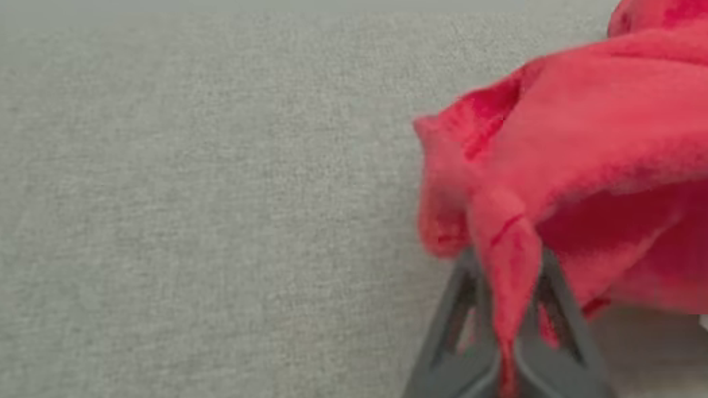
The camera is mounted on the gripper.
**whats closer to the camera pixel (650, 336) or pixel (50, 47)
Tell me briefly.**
Pixel (650, 336) is nearer.

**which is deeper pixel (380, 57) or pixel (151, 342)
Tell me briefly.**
Pixel (380, 57) is deeper.

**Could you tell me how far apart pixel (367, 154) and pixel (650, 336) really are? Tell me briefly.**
11.4 cm or so.

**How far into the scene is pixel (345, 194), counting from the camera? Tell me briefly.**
Maybe 21.7 cm.

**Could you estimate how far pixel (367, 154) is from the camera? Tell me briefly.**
That's 23.3 cm.

